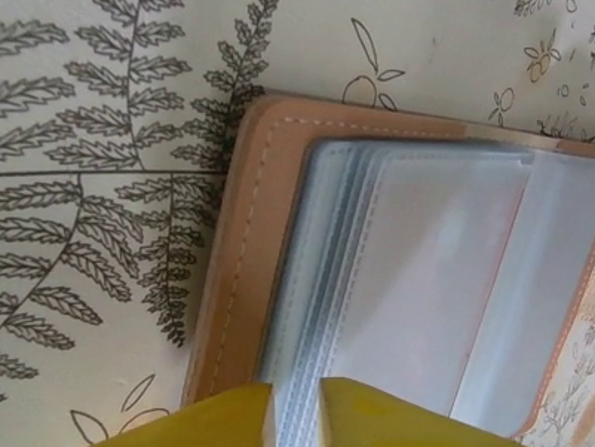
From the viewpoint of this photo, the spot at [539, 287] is 162 mm away.
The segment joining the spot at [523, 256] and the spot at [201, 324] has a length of 92 mm.
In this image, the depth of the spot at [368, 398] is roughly 84 mm.
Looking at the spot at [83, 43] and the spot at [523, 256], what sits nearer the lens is the spot at [83, 43].
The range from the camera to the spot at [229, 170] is 87 mm.
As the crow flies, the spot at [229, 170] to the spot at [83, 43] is 29 mm.
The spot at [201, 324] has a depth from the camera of 88 mm.
